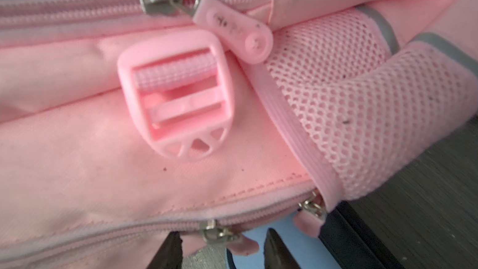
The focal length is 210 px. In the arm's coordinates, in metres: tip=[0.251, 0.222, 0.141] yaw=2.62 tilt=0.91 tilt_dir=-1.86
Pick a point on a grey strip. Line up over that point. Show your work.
Grey strip: at (368, 10)
Where the gripper would land: (222, 237)
Offset right in the picture ≈ 0.073 m
Offset up in the picture ≈ 0.086 m
Picture right, in the arm's axes = (cos(yaw), sin(yaw)) = (cos(2.62), sin(2.62)) = (-0.867, 0.498)
Picture up, in the arm's axes = (-sin(yaw), cos(yaw)) = (-0.498, -0.867)
Move = offset right × picture right + offset up × picture up = 0.073 × (-0.867, 0.498) + 0.086 × (-0.498, -0.867) = (-0.106, -0.038) m
Goal = tip + move = (0.251, 0.222) + (-0.106, -0.038) = (0.145, 0.184) m
Length of the move = √((-0.106)² + (-0.038)²) = 0.113 m
Lined up already (within 0.02 m)? 0.113 ≥ 0.02, so no
